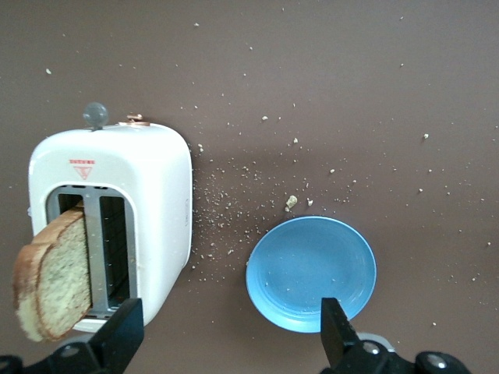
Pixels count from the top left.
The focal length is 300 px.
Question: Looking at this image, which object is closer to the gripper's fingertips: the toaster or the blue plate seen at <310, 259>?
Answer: toaster

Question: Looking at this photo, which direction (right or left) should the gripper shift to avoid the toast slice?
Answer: right

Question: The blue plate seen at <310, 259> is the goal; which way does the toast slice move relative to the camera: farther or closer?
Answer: farther

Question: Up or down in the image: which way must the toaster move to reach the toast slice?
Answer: down

